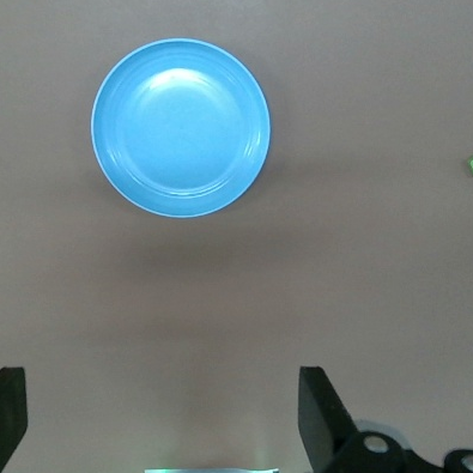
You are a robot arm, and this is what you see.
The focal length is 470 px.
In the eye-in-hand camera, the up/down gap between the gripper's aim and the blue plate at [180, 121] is twelve centimetres up.
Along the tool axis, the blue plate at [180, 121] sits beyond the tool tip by thirty-seven centimetres.
